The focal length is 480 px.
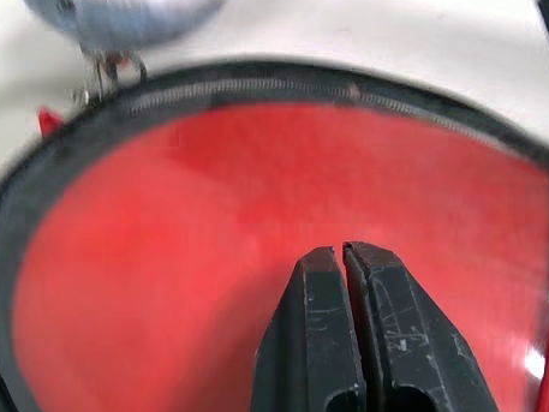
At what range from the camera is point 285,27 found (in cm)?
27.2

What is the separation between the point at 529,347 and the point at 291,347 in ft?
0.246

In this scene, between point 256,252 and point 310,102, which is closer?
point 256,252

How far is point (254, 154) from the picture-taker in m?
0.152

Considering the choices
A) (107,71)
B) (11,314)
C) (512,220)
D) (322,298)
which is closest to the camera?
(322,298)

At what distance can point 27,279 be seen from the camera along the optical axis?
109 millimetres

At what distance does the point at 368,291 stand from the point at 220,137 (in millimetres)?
95

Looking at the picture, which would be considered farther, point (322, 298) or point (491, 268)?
point (491, 268)

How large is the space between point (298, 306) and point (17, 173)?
96mm

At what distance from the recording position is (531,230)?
0.137m

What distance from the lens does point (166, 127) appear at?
0.509 ft

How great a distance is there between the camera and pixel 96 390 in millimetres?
94

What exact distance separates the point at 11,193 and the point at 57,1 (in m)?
0.077

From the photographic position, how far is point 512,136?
167mm

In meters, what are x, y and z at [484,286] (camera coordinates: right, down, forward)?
(0.055, 0.021, 0.122)

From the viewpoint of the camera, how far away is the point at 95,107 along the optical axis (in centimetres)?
15.4

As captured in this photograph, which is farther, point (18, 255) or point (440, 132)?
point (440, 132)

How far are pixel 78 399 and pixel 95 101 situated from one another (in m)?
0.099

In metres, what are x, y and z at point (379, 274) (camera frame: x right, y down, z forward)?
(0.017, 0.011, 0.076)

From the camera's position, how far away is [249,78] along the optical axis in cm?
17.2

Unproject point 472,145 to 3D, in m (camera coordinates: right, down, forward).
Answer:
(0.071, -0.021, 0.165)

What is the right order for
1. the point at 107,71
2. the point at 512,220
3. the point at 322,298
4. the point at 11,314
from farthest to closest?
the point at 107,71
the point at 512,220
the point at 11,314
the point at 322,298

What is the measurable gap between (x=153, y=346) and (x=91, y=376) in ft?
0.043
